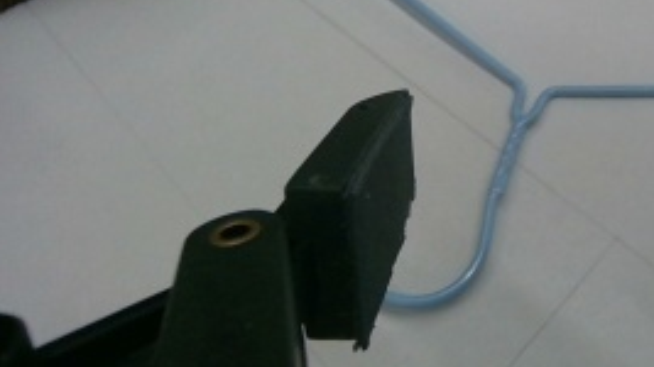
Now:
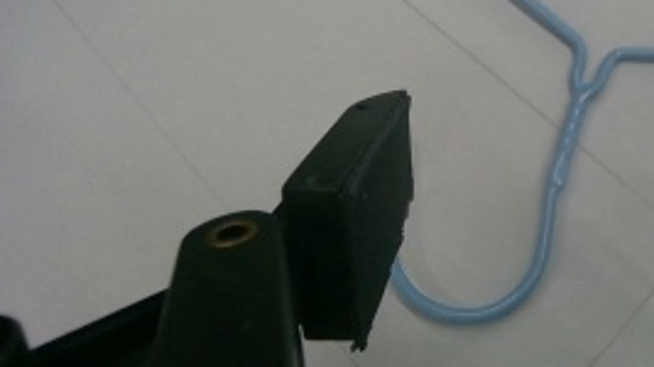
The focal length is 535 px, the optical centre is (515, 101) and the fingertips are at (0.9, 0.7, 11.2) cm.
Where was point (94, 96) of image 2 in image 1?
[99, 133]
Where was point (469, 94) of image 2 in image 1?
[424, 125]
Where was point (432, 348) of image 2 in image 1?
[383, 334]
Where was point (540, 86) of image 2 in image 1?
[484, 119]
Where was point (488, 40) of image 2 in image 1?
[443, 83]
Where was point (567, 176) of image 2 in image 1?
[506, 187]
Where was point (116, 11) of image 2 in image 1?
[126, 66]
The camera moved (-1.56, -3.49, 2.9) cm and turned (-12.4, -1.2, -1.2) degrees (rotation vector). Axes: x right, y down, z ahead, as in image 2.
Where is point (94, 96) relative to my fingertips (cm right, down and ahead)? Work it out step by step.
Match in image 1: (99, 133)
Lens distortion: small
Without the rotation = (99, 133) rotated by (12.4, 1.2, 1.2) degrees = (112, 8)
Parallax in y = 8 - 96 = -88 px
Pixels from centre = 8 - 101 = -93 px
Depth = (focal length · move down - pixels from centre · move ahead) / parallax = (535 · (-3.49) - (-93) · 2.9) / (-88) = (-1867.15 - (-269.7)) / (-88) = -1597.45 / (-88) = 18.2 cm
Right of the camera ≈ -14.5 cm
Down from the camera ≈ -0.2 cm
Offset = (right, down, depth) - fingertips = (-14.5, -0.2, 18.2) - (0.9, 0.7, 11.2) = (-15.4, -0.9, 7.0) cm
Would closing now pinch that exact spot? no
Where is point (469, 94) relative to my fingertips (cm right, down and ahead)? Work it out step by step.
Match in image 1: (424, 125)
Lens distortion: small
Without the rotation = (424, 125) rotated by (12.4, 1.2, 1.2) degrees = (435, 7)
Parallax in y = 7 - 94 = -87 px
Pixels from centre = 7 - 101 = -94 px
Depth = (focal length · move down - pixels from centre · move ahead) / parallax = (535 · (-3.49) - (-94) · 2.9) / (-87) = (-1867.15 - (-272.6)) / (-87) = -1594.55 / (-87) = 18.3 cm
Right of the camera = (x - centre x) · depth / focal length = (469 - 515) · 18.3 / 535 = -1.6 cm
Down from the camera = (y - centre y) · depth / focal length = (94 - 101) · 18.3 / 535 = -0.2 cm
Offset = (right, down, depth) - fingertips = (-1.6, -0.2, 18.3) - (0.9, 0.7, 11.2) = (-2.5, -0.9, 7.1) cm
Would closing now pinch that exact spot? no
